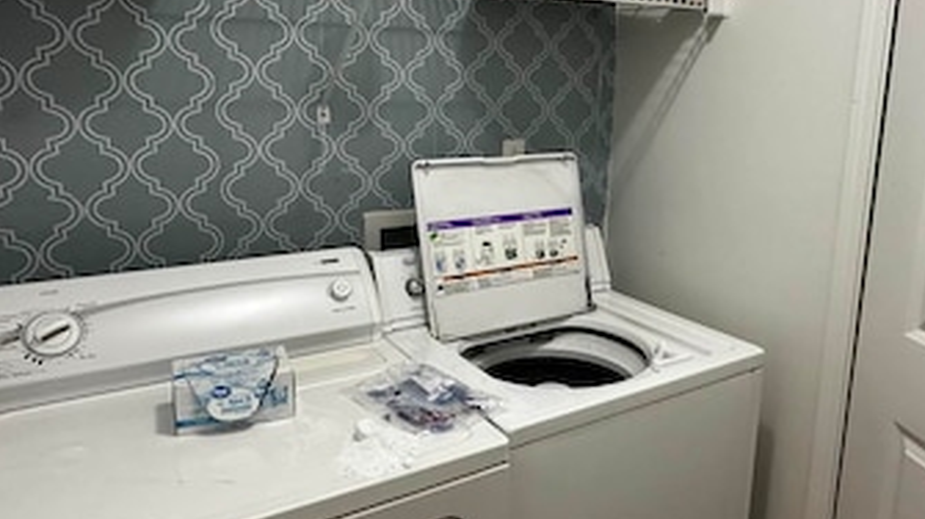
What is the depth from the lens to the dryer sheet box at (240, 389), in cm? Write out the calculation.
Opposite edges: (170, 400), (295, 383)
True size across the line of sight ≈ 21.8 cm
Apparent size = sqrt((295 - 170)^2 + (400 - 383)^2) = 126 px
Focal length ≈ 730 px
Depth = focal length * true size / apparent size = 730 * 21.8 / 126 = 126.3 cm
